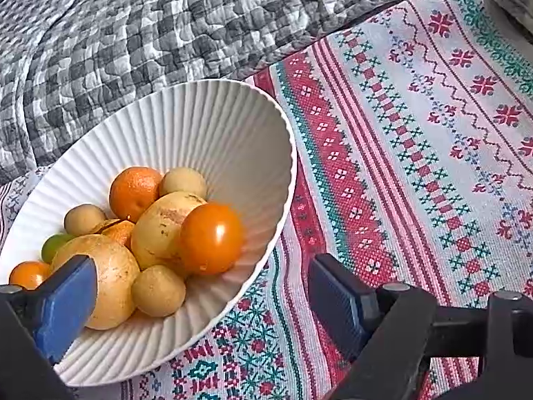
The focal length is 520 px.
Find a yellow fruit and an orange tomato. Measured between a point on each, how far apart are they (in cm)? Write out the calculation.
Yellow fruit: at (115, 266), depth ≈ 24.7 cm
Orange tomato: at (211, 235), depth ≈ 23.2 cm
Offset in the image plane ≈ 5.0 cm
Depth offset = 24.7 - 23.2 = 1.5 cm
Straight-line distance = sqrt(offset in the image plane^2 + depth offset^2) = sqrt(5.0^2 + 1.5^2) = 5.2 cm
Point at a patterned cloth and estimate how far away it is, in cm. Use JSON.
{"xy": [456, 169], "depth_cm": 23.5}
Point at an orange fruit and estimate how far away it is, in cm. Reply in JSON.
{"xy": [134, 188], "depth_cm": 30.7}
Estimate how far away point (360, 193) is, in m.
0.261
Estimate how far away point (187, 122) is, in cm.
34.0
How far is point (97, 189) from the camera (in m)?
0.356
